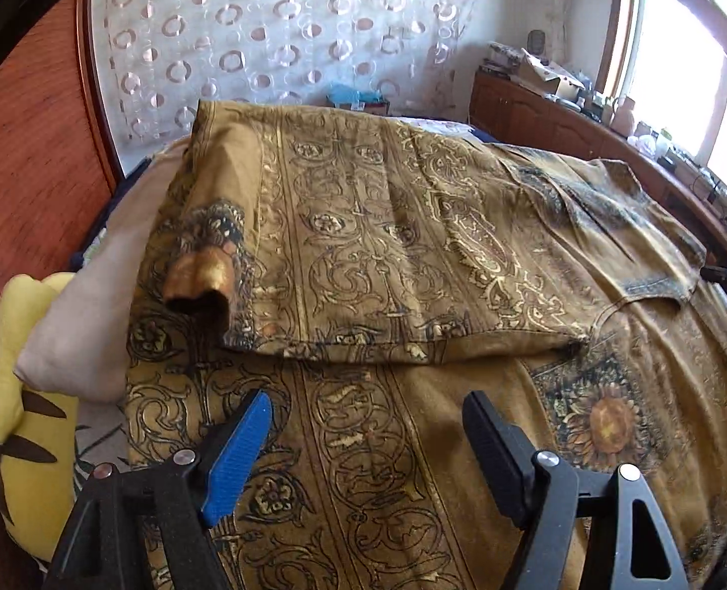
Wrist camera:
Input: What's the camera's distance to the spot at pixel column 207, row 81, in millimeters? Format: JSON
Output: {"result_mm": 1261}
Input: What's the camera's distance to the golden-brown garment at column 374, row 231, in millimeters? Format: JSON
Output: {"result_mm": 167}
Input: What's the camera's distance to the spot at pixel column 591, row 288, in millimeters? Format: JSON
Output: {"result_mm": 165}
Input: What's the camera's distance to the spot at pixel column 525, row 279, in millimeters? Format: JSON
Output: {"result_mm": 164}
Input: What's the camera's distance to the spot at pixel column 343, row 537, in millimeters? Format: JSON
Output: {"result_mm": 83}
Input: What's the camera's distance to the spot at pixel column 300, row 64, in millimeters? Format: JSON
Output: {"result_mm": 1369}
